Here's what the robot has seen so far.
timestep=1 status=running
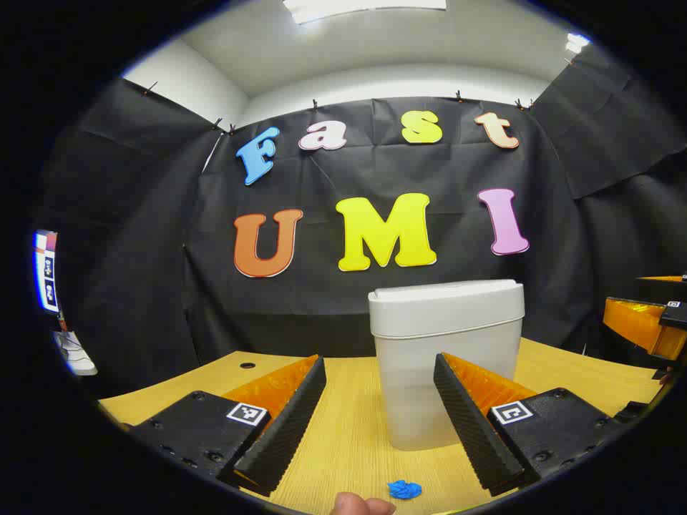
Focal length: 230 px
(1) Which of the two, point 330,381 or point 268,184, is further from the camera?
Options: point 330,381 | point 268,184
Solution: point 268,184
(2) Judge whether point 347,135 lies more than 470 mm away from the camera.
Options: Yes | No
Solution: Yes
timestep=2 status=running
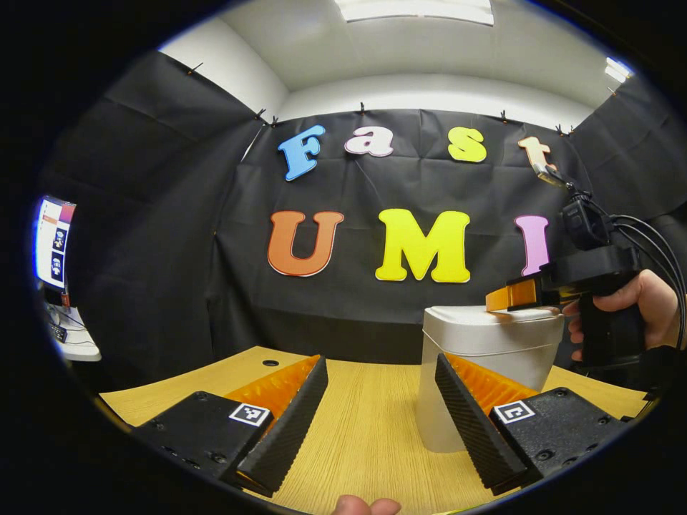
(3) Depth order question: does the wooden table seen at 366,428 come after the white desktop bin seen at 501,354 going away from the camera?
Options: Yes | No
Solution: Yes
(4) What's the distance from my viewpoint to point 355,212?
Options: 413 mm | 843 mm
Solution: 843 mm
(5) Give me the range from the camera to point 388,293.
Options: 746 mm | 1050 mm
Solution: 746 mm
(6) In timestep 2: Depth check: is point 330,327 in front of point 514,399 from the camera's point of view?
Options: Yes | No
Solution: No
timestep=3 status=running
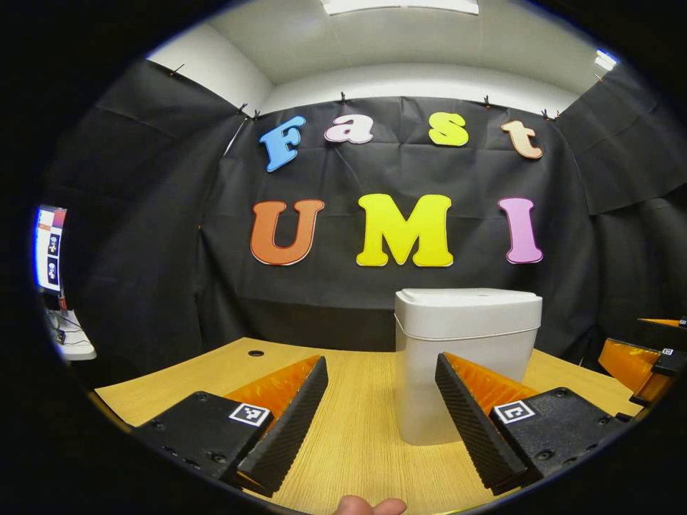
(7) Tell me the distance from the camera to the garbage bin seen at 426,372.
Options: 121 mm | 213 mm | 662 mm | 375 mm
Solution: 213 mm
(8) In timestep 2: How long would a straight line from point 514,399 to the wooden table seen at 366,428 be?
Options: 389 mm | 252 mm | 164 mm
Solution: 389 mm
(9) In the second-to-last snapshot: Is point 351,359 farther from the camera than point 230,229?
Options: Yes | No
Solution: No
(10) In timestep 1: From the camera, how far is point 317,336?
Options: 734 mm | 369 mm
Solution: 734 mm
